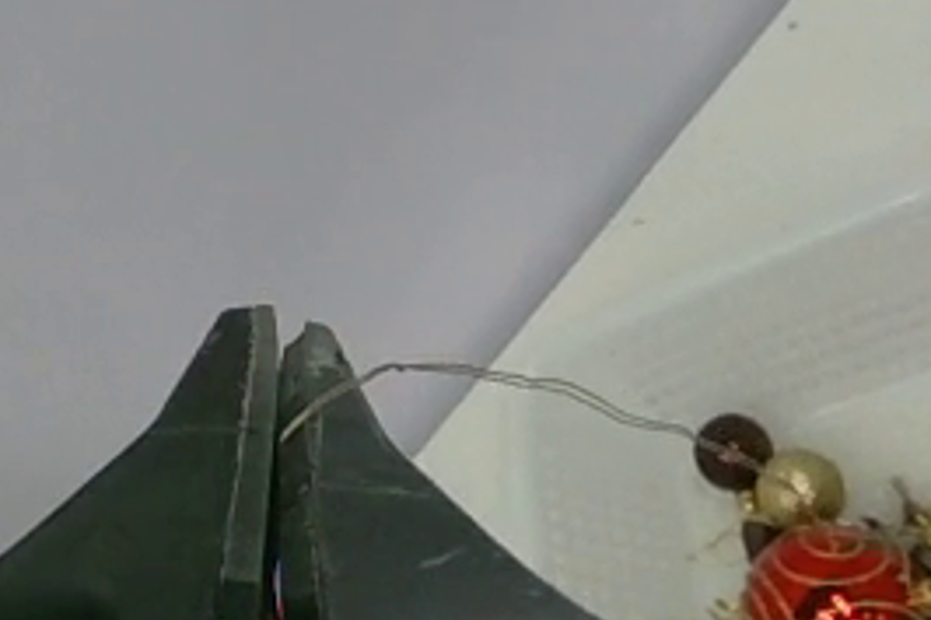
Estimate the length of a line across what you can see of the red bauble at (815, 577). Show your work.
True size ~ 6.0 cm
Endpoints: (750, 577), (908, 577)
Apparent size = 908 - 750 = 158 px
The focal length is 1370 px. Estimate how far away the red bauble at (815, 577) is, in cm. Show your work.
Distance = focal length * true size / apparent size = 1370 * 6.0 / 158 = 52.0 cm
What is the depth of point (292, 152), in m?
0.70
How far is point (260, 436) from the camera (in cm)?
10.8
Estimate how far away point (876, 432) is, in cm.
63.1
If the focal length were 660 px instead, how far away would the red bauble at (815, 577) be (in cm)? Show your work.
Distance = focal length * true size / apparent size = 660 * 6.0 / 158 = 25.1 cm
